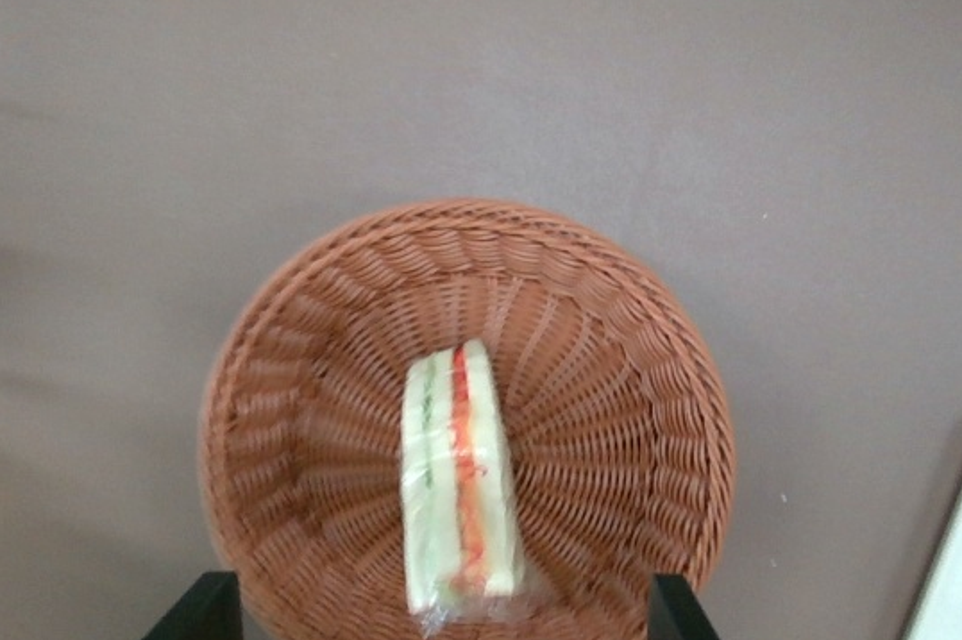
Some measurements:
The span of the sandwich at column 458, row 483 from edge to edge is 56 millimeters.
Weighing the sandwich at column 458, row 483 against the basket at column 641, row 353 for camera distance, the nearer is the sandwich.
